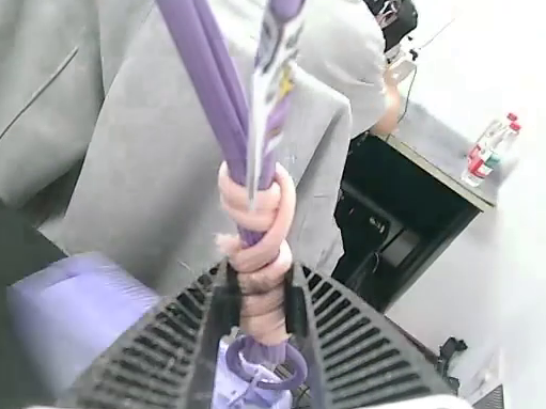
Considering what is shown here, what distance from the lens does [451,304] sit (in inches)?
60.24

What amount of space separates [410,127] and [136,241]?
1151 mm

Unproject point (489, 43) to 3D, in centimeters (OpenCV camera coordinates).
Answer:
(67.3, -50.1, 146.9)

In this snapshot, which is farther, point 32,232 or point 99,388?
point 32,232

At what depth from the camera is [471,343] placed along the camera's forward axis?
1381mm

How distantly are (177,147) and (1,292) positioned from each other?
7.93 inches

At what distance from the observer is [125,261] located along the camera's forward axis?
1.845 ft

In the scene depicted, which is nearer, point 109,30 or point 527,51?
point 109,30

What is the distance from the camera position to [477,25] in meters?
1.469

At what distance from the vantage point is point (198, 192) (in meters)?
0.518

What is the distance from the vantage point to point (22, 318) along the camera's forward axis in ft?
1.345

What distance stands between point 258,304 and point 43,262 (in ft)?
1.301

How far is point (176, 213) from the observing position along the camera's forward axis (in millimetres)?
532

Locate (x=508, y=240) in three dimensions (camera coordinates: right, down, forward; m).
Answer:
(0.683, 0.106, 1.390)

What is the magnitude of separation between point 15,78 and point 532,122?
138.9cm

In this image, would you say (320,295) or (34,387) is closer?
(320,295)

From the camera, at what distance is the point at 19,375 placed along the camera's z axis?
38.4cm
